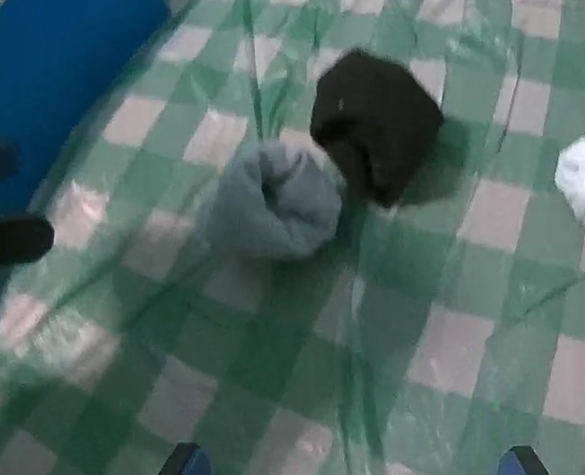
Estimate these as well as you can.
pixel column 54, row 59 vs pixel column 266, row 149 farther:
pixel column 54, row 59
pixel column 111, row 37 vs pixel column 296, row 107 farther:
pixel column 111, row 37
pixel column 322, row 224 z distance from camera:
0.222 metres
pixel column 117, row 296 z distance from camera:
0.249 metres
pixel column 330, row 255 camera depth:
0.233 metres
spatial distance pixel column 54, row 59 to pixel column 111, row 37:
0.053 metres
